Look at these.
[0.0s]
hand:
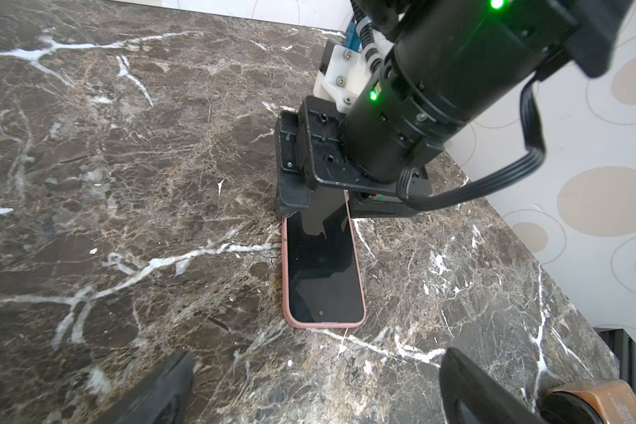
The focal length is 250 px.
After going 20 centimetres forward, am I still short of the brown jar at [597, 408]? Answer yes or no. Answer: no
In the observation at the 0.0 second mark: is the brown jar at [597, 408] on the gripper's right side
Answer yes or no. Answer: yes
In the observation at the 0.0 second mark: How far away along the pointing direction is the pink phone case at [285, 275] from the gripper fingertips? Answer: 11.0 centimetres
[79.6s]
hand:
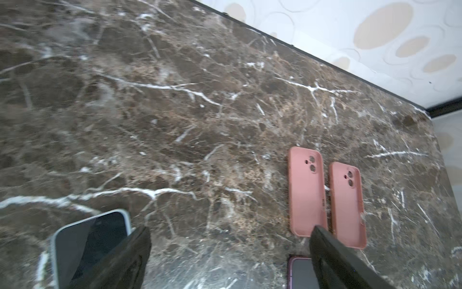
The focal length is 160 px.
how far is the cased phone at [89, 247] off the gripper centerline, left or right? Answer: left by 16.2 centimetres
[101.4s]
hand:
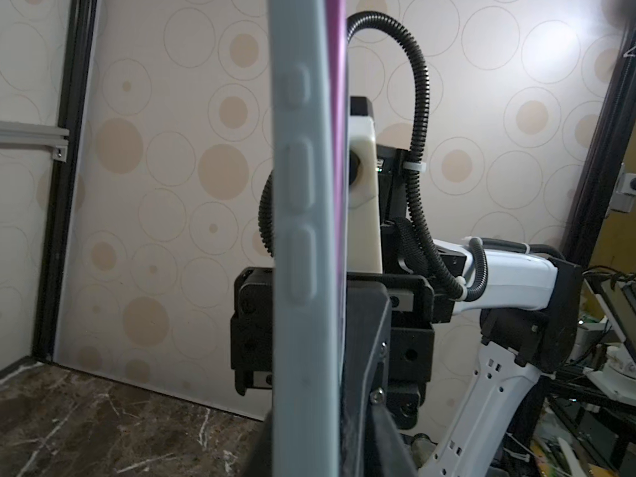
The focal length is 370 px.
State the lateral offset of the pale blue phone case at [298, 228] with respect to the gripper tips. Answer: left by 0.3 centimetres
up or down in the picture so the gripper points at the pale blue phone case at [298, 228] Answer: up
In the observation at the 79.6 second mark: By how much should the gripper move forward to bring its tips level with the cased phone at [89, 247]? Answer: 5.9 centimetres
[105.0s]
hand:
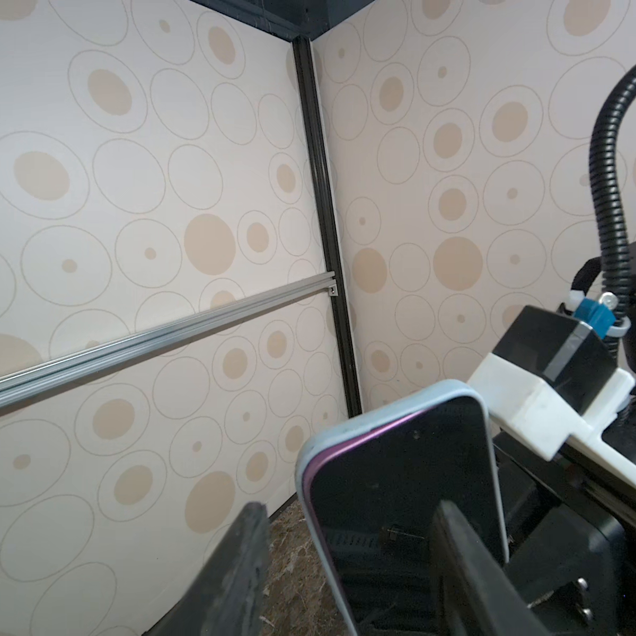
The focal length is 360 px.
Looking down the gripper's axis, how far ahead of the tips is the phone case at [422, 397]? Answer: 4.2 centimetres
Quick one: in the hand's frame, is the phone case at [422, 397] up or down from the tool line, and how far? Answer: up by 0.6 centimetres
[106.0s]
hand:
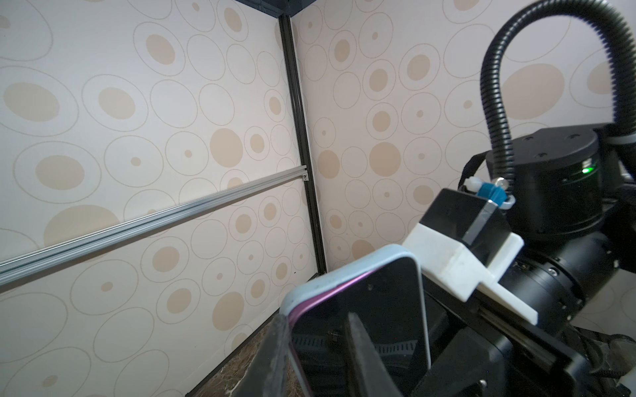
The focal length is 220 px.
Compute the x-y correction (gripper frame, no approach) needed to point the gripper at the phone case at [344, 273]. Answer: right by 1.4 centimetres and up by 1.2 centimetres
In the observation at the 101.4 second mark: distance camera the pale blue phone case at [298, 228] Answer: 5.7 centimetres
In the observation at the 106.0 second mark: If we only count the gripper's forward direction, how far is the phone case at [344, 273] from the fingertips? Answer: 1.7 centimetres
